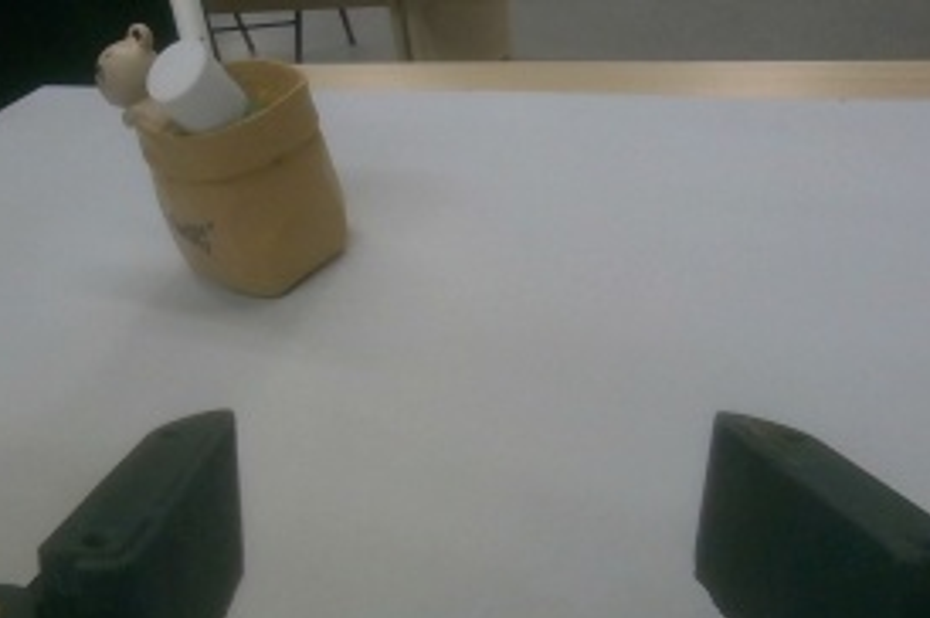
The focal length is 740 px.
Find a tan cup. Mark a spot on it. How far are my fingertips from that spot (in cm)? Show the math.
Where the fingertips would meet: pixel (461, 464), depth ≈ 11.2 cm
Tan cup: pixel (246, 181), depth ≈ 28.4 cm
Forward = object depth - fingertip depth = 28.4 - 11.2 = 17.2 cm
Right of the fingertips ≈ -6.9 cm
Down from the fingertips ≈ -9.7 cm
Total distance = √(forward² + right² + down²) = √(17.2² + (-6.9)² + (-9.7)²) = 20.9 cm
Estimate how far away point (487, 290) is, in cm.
29.9
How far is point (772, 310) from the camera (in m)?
0.26
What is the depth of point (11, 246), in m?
0.41
